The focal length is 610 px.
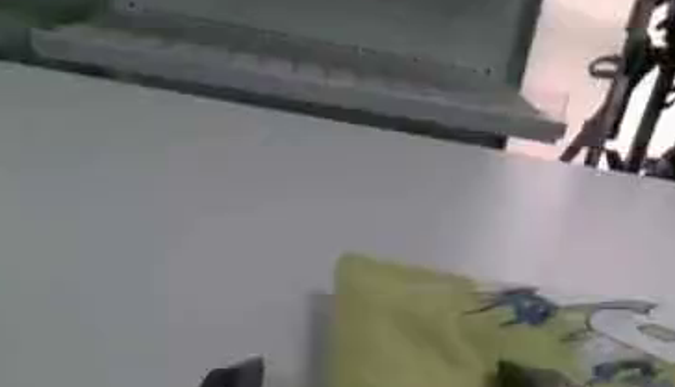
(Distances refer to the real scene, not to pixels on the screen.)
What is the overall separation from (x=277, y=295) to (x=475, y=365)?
3.68 inches

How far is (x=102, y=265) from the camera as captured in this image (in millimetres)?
270

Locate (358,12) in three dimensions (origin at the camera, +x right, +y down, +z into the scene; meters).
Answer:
(0.046, -0.388, 1.336)

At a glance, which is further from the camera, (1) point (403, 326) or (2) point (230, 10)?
(2) point (230, 10)

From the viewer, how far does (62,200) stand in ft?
1.054

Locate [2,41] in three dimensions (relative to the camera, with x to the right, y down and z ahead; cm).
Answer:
(-49.3, -22.3, 91.8)

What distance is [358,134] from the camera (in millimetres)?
544

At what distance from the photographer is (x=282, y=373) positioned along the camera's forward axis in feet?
0.732

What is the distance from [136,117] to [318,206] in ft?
0.595

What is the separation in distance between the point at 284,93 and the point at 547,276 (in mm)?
742

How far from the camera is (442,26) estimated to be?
135.4cm

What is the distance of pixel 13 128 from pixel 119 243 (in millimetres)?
171

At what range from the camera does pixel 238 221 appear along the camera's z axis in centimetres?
33.8

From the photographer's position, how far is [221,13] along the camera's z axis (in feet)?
4.355

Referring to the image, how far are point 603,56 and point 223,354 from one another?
136.9cm

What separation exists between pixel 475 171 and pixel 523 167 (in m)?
0.066

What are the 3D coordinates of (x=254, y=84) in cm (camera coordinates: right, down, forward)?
(-13.5, -17.8, 102.0)

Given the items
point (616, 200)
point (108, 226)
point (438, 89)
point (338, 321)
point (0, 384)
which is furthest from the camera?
point (438, 89)

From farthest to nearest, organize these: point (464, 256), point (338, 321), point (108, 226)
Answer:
point (464, 256)
point (108, 226)
point (338, 321)

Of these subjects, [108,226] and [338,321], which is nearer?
[338,321]

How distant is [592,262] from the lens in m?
0.377

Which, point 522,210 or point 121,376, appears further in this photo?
point 522,210

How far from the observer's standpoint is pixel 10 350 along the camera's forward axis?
20.8cm
